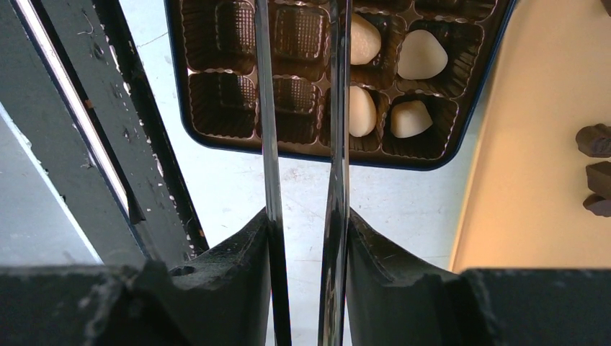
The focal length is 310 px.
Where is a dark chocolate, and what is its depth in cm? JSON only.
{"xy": [592, 137], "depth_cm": 23.2}
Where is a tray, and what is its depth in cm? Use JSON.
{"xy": [210, 24], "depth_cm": 20.4}
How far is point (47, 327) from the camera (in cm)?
3.1
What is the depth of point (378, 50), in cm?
20.6
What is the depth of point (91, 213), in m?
0.326
